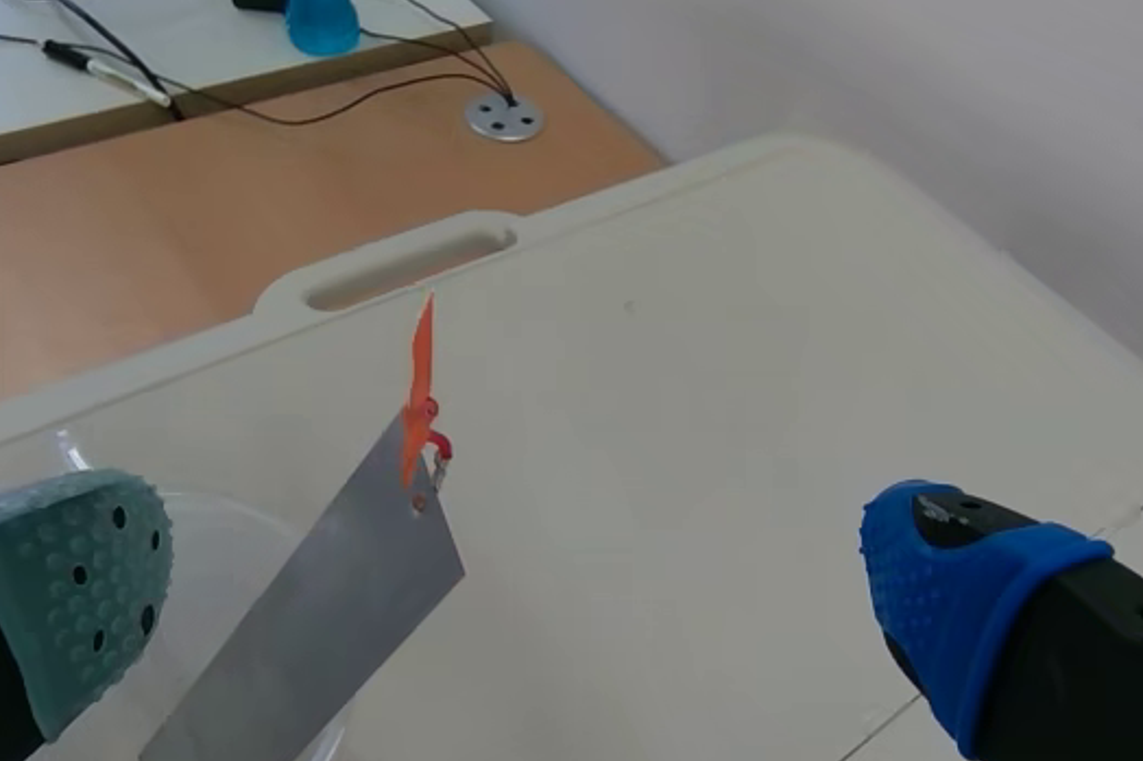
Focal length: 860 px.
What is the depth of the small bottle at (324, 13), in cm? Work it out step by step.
True span ≈ 6.5 cm
Opposite edges: (286, 13), (356, 13)
Span in the image = 356 − 286 = 70 px
Depth = focal length × true span ÷ span in the image = 860 × 6.5 ÷ 70 = 79.9 cm
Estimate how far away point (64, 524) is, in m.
0.090
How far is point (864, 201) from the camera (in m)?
0.445
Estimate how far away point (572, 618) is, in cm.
29.2
